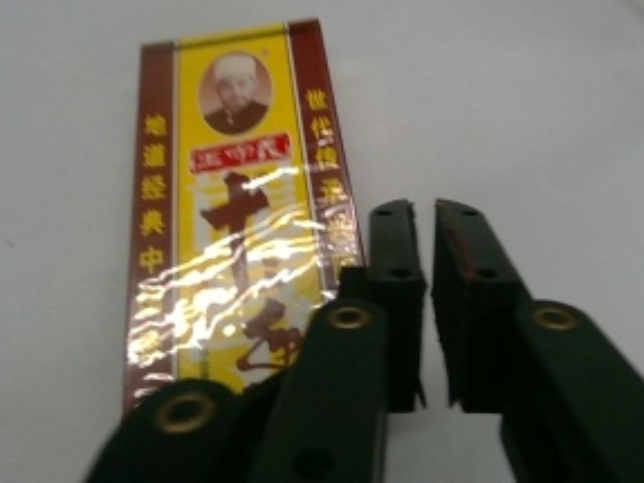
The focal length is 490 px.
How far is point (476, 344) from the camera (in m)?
0.079
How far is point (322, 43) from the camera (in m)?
0.159
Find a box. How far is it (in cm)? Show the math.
Pixel: (243, 223)
Endpoints: (133, 212), (355, 220)
Apparent span = √((355 − 133)² + (220 − 212)²) = 222 px
True span ≈ 6.1 cm
Distance = focal length × true span / apparent span = 490 × 6.1 / 222 = 13.5 cm
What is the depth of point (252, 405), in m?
0.061
